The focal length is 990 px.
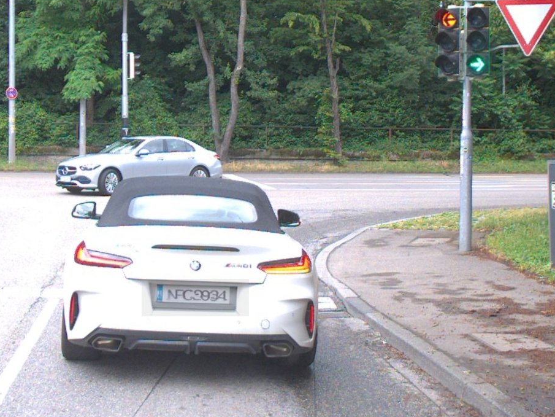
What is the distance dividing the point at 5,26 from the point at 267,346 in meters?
37.1

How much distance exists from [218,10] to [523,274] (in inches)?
1147

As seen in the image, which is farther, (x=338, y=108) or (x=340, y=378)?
(x=338, y=108)

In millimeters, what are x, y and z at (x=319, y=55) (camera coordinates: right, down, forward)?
(1617, -5634, 38448)

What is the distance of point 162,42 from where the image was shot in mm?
42192

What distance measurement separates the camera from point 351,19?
129 ft

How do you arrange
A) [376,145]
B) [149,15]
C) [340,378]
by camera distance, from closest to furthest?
[340,378]
[149,15]
[376,145]

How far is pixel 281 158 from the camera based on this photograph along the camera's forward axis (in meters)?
39.5

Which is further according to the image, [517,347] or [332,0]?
[332,0]

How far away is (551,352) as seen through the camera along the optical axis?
24.7ft

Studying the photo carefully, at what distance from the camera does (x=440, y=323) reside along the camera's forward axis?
877 cm

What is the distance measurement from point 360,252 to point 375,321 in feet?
16.4

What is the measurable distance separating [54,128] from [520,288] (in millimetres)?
30603

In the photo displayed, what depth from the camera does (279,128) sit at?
40.0 metres

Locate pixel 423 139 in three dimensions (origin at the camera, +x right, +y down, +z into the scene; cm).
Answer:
(591, -271, 4108)

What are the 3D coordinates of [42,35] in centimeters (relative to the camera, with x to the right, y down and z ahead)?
(-930, -652, 3830)

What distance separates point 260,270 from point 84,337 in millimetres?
1232

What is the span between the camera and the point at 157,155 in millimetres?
25445

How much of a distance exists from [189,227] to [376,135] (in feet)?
112

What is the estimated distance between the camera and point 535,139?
42.3 m

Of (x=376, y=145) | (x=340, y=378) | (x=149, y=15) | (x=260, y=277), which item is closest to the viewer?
(x=260, y=277)

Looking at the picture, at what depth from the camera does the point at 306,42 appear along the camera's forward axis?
3872 cm

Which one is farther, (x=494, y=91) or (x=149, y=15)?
(x=494, y=91)
